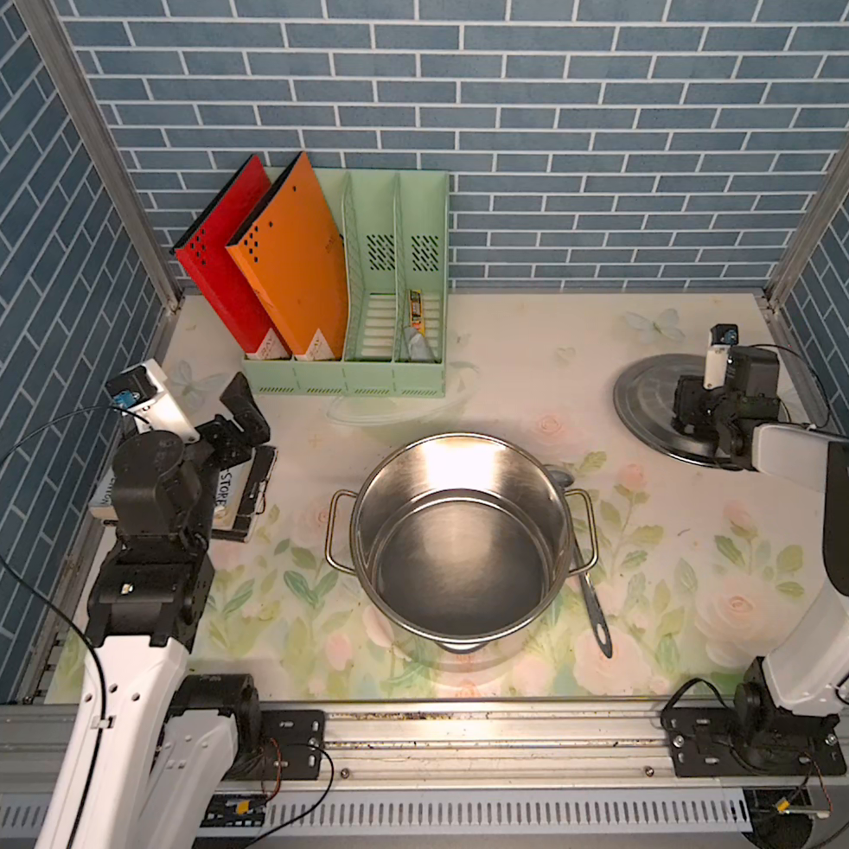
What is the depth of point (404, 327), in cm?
115.8
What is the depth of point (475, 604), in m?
0.877
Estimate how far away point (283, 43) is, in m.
0.900
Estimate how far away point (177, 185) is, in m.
1.080
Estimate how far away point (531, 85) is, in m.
0.946
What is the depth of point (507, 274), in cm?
123.3
